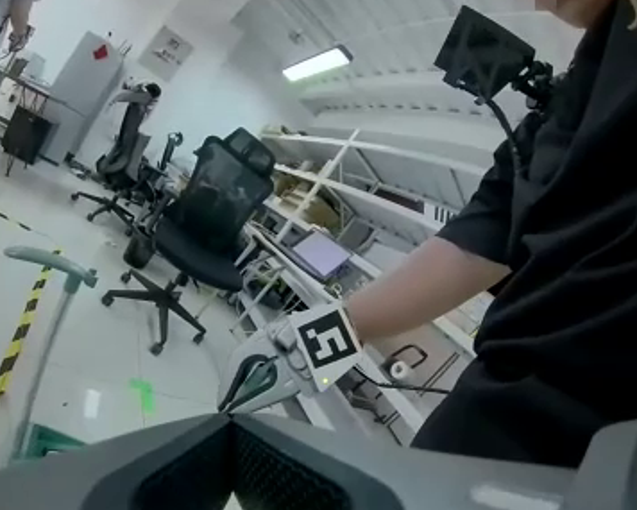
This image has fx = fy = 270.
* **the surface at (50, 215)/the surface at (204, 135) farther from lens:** the surface at (204, 135)
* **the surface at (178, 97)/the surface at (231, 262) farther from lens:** the surface at (178, 97)
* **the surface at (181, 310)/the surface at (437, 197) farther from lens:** the surface at (437, 197)
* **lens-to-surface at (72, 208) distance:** 1.6 meters
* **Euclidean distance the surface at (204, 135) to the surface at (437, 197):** 2.9 meters
